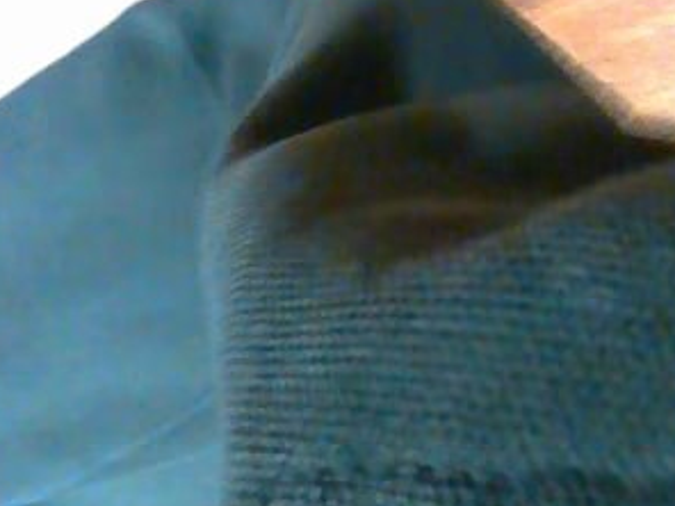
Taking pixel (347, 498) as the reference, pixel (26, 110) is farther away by 5.8 inches.
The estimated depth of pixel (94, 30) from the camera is 8.2 inches.
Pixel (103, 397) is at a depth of 9.6 inches.
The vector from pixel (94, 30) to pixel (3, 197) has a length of 2.5 inches.
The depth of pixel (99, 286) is 9.2 inches.
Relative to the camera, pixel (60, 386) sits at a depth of 9.7 inches.
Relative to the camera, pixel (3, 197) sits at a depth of 9.3 inches.
